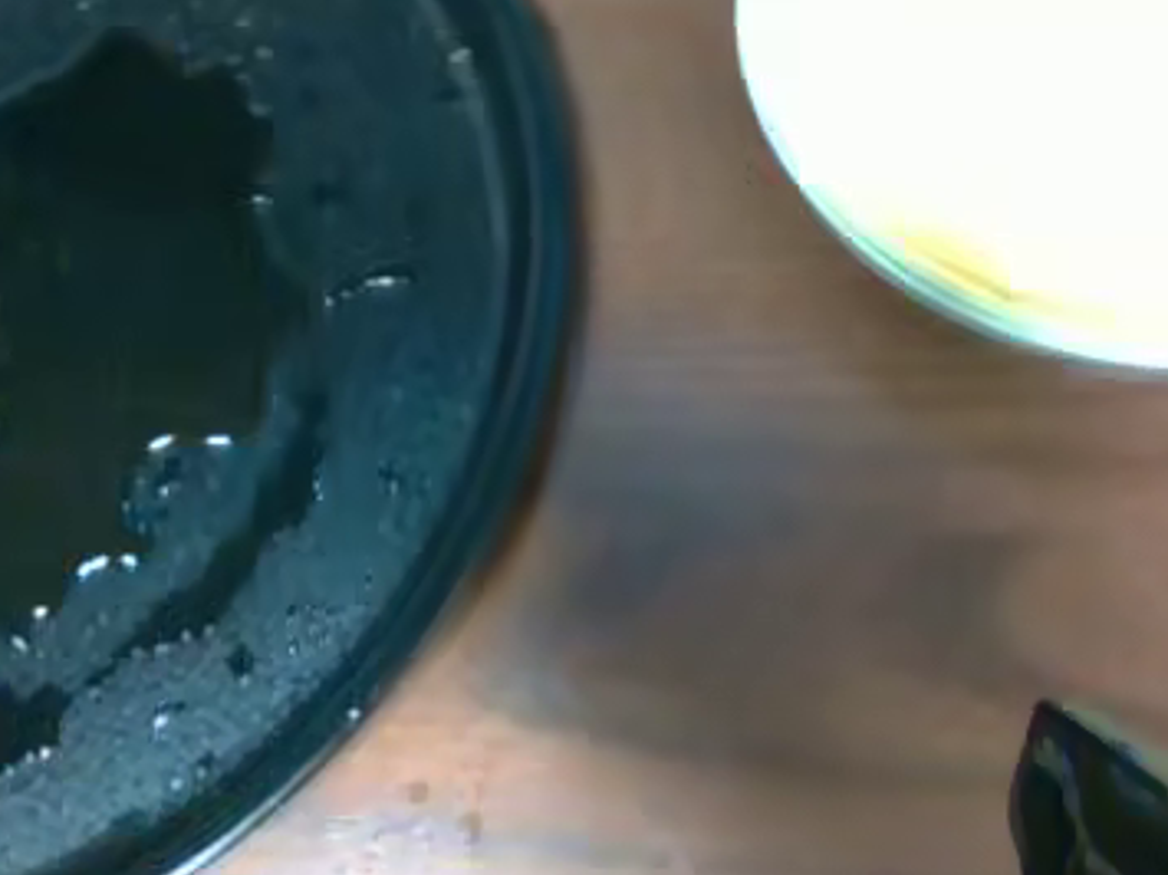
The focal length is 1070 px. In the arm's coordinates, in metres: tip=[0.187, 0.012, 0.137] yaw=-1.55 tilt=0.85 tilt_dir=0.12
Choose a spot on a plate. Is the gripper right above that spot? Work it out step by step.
Plate: at (1143, 80)
Where the gripper would land: (552, 843)
Gap right in the picture ≈ 0.152 m
Gap up in the picture ≈ 0.177 m
Picture right, in the arm's axes = (cos(yaw), sin(yaw)) = (cos(-1.55), sin(-1.55)) = (0.021, -1.000)
Picture up, in the arm's axes = (-sin(yaw), cos(yaw)) = (1.000, 0.021)
Move = gap right × picture right + gap up × picture up = 0.152 × (0.021, -1.000) + 0.177 × (1.000, 0.021) = (0.180, -0.148) m
Target = tip + move = (0.187, 0.012) + (0.180, -0.148) = (0.367, -0.136) m
Length of the move = √(0.180² + (-0.148)²) = 0.233 m
Lined up (within 0.02 m)? 0.233 ≥ 0.02, so no
